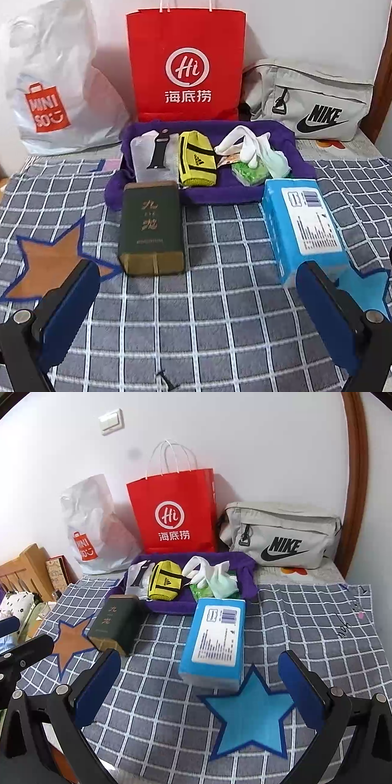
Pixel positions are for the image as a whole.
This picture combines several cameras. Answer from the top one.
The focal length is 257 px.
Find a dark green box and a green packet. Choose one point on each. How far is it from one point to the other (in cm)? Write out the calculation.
Dark green box: pixel (153, 232), depth ≈ 30.0 cm
Green packet: pixel (249, 172), depth ≈ 43.1 cm
Gap across the image ≈ 16.2 cm
Depth gap = 43.1 − 30.0 = 13.1 cm
Total distance = √(gap across the image² + depth gap²) = √(16.2² + 13.1²) = 20.8 cm
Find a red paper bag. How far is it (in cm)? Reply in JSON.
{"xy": [188, 66], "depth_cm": 46.1}
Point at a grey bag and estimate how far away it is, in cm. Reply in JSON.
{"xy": [310, 99], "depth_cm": 50.7}
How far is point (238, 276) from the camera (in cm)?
32.7
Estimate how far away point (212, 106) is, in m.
0.527
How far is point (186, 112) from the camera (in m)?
0.533
